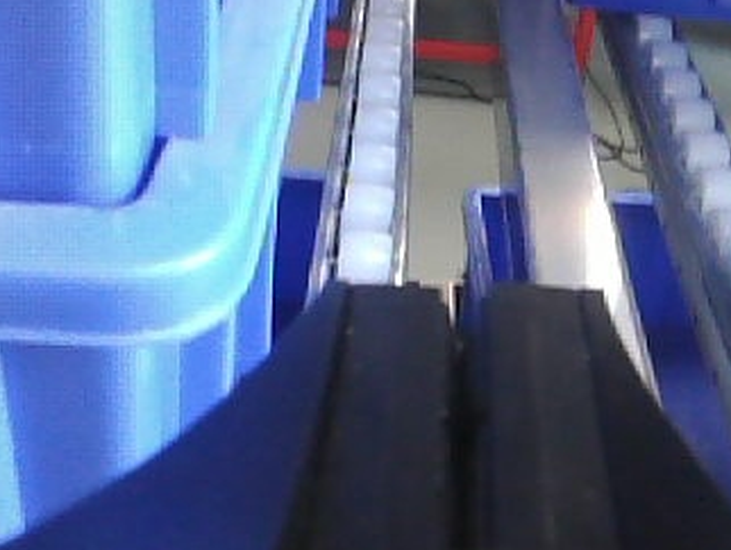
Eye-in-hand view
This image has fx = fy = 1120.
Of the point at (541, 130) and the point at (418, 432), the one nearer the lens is the point at (418, 432).
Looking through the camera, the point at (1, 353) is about 0.212 metres away.
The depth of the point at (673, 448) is 0.090 metres.
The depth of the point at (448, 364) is 0.104 metres.
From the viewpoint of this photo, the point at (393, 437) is 0.093 metres away.
